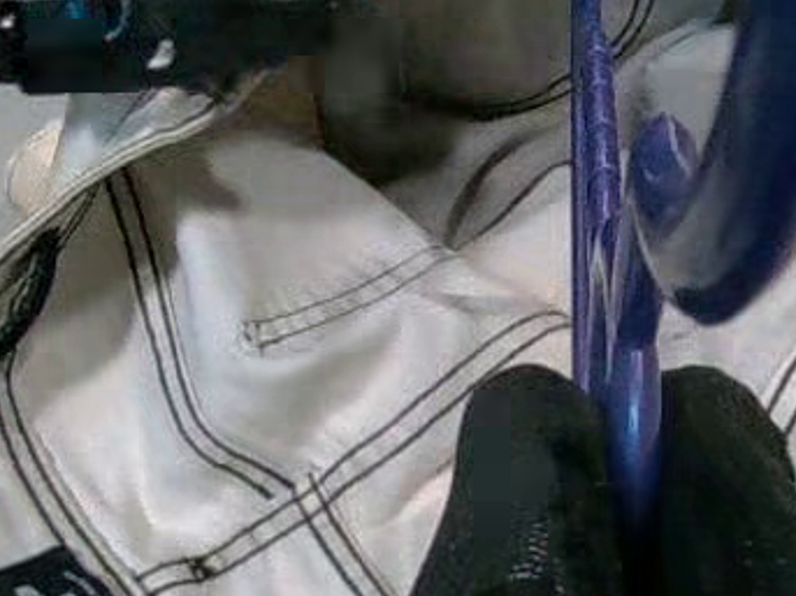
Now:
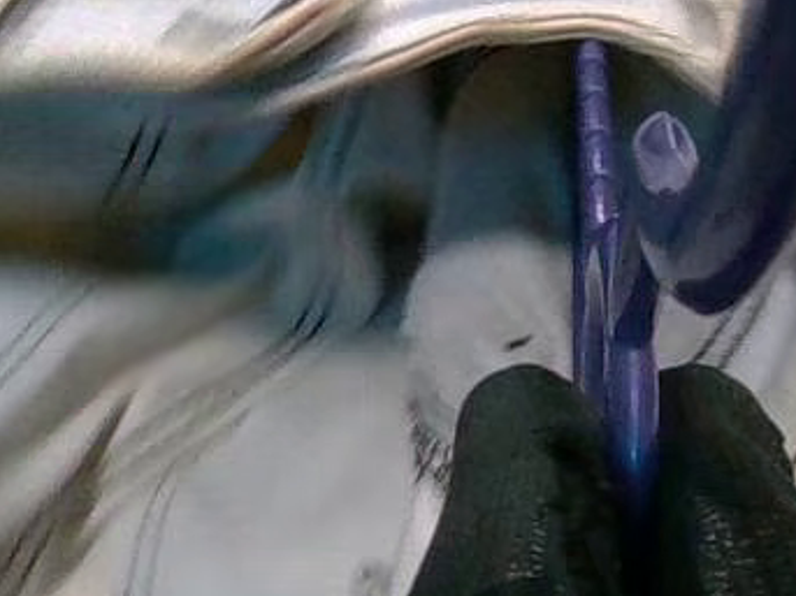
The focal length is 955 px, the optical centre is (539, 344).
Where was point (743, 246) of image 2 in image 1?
on the gripper
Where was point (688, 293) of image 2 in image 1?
on the gripper
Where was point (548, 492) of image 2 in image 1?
on the gripper
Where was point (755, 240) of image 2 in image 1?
on the gripper
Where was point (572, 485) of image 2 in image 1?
on the gripper
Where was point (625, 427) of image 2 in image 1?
on the gripper
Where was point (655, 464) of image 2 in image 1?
on the gripper
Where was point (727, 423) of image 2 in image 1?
on the gripper
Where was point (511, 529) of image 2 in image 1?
on the gripper
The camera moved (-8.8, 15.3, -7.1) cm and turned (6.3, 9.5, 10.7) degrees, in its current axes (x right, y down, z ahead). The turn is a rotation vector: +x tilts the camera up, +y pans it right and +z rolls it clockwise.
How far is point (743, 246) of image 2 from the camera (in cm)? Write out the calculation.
Match in image 1: it moves with the camera, so can't triangulate
Depth ≈ 6.0 cm
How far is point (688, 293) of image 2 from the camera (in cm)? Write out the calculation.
Match in image 1: it moves with the camera, so can't triangulate
Depth ≈ 6.5 cm
